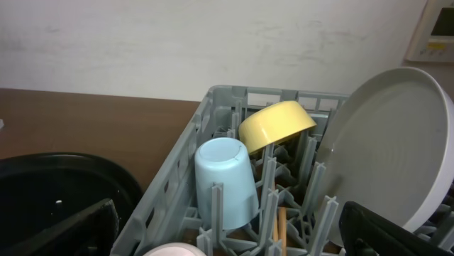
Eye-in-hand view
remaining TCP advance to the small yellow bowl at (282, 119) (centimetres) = 21.6
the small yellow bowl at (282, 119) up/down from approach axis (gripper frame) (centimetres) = 4.9 down
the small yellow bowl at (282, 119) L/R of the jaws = right
